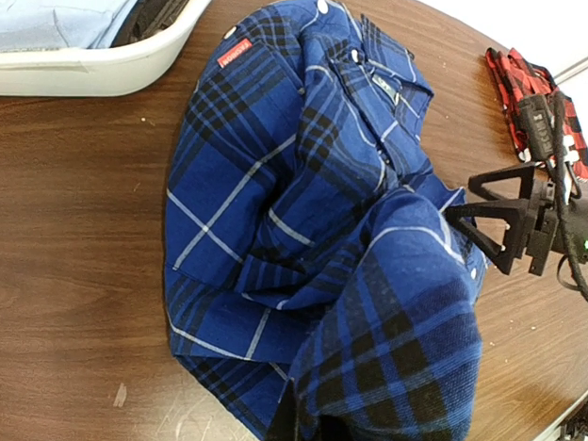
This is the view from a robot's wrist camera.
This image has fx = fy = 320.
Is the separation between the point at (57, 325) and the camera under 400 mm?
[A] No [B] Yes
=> B
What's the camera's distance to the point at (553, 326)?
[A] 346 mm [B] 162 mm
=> A
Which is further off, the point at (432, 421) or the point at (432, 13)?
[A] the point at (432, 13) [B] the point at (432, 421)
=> A
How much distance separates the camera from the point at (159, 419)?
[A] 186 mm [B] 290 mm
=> A
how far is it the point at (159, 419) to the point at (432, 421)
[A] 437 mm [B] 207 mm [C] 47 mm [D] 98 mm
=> B
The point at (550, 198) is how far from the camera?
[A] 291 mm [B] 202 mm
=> B
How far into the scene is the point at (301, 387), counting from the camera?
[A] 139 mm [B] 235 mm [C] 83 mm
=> C
